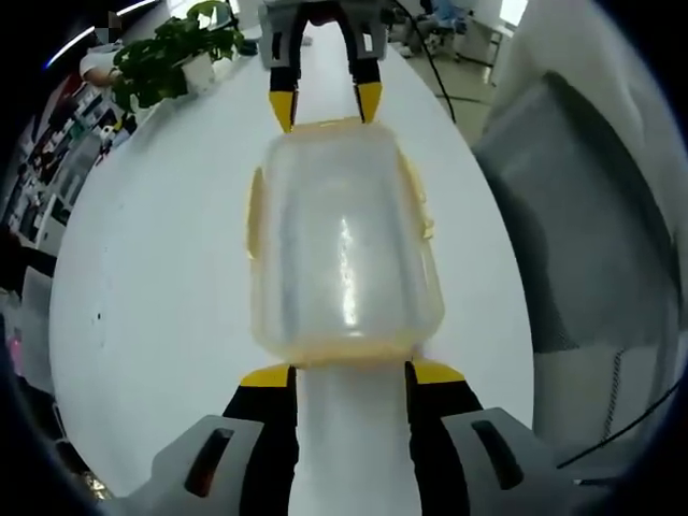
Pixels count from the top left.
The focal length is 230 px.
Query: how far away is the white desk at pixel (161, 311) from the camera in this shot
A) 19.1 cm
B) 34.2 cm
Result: A) 19.1 cm
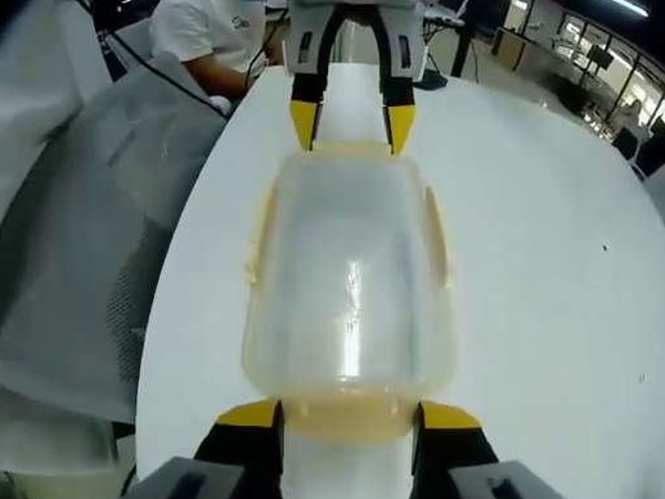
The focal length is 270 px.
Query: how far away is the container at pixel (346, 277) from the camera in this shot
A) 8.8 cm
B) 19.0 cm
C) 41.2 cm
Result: B) 19.0 cm
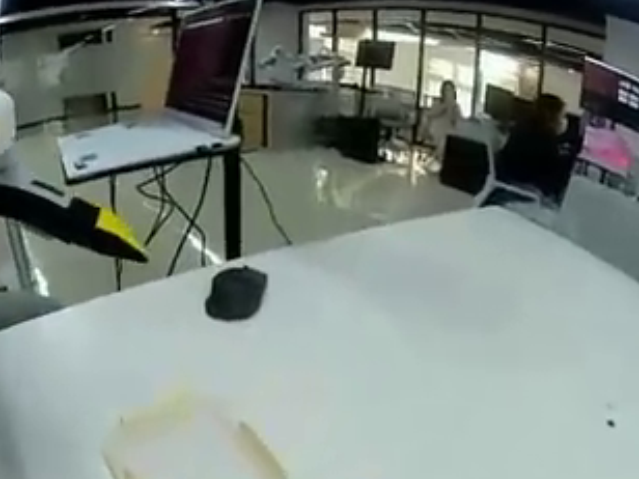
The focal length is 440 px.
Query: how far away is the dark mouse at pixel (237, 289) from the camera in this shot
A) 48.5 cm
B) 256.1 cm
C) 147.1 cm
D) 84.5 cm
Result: A) 48.5 cm
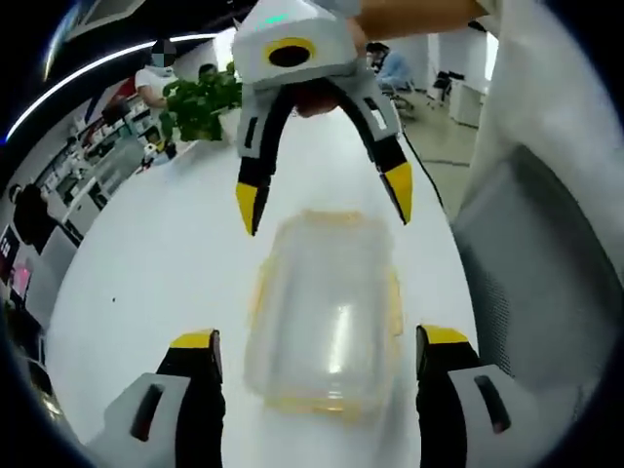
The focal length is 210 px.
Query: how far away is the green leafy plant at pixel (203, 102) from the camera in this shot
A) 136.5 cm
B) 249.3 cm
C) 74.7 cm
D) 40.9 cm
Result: D) 40.9 cm
